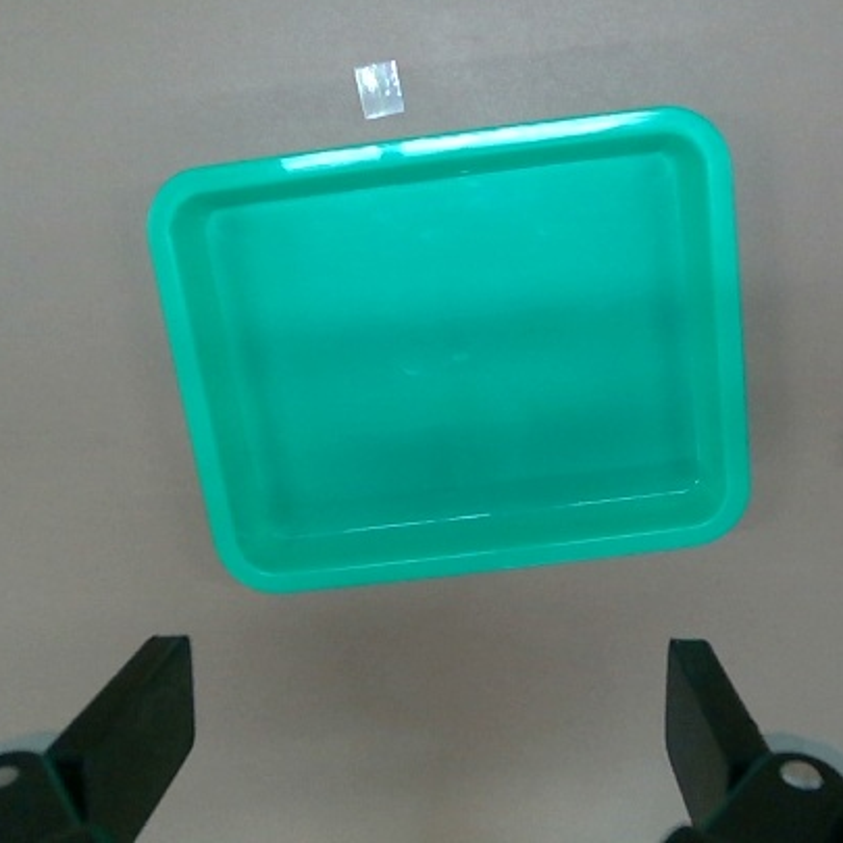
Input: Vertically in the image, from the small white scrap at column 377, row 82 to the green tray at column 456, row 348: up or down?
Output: Down
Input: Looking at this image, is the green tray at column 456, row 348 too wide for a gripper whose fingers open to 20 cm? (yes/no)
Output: Yes
